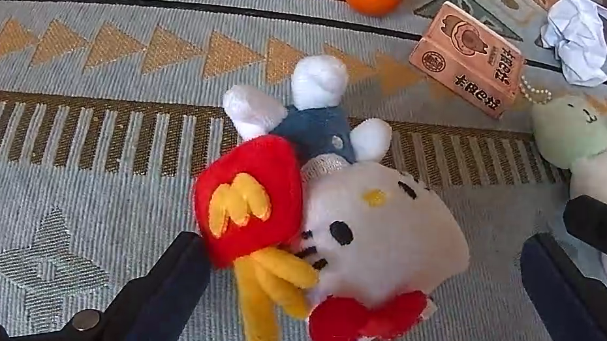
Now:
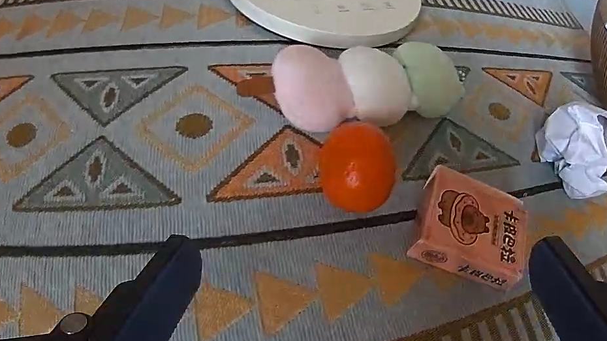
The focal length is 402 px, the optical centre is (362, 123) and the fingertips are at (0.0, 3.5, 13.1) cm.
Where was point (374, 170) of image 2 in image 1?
out of view
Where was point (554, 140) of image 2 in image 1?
[555, 20]
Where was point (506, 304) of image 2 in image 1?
[498, 132]
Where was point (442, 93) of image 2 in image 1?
out of view
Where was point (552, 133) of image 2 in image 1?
[554, 15]
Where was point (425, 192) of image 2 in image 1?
[433, 20]
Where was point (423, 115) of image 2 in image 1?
out of view
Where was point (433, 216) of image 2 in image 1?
[436, 27]
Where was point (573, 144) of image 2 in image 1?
[572, 24]
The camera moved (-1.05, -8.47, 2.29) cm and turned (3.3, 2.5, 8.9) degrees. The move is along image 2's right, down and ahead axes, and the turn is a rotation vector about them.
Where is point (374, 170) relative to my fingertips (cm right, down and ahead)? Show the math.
Same point in image 1: out of view, so can't triangulate
Estimated depth ≈ 16.8 cm
Right of the camera = (x - centre x) × depth / focal length = (374 - 362) × 16.8 / 402 = 0.5 cm
Down from the camera = (y - centre y) × depth / focal length = (170 - 123) × 16.8 / 402 = 2.0 cm
Offset = (right, down, depth) - fingertips = (0.5, 2.0, 16.8) - (0.0, 3.5, 13.1) = (0.5, -1.5, 3.7) cm
Would the fingertips close on that exact spot? no
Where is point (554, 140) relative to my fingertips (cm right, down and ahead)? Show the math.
Same point in image 1: (555, 20)
Lens distortion: too large to triangulate
Estimated depth ≈ 22.9 cm
Right of the camera ≈ 11.9 cm
Down from the camera ≈ 1.0 cm
Offset = (right, down, depth) - fingertips = (11.9, 1.0, 22.9) - (0.0, 3.5, 13.1) = (11.9, -2.5, 9.8) cm
Would the fingertips close on that exact spot? no
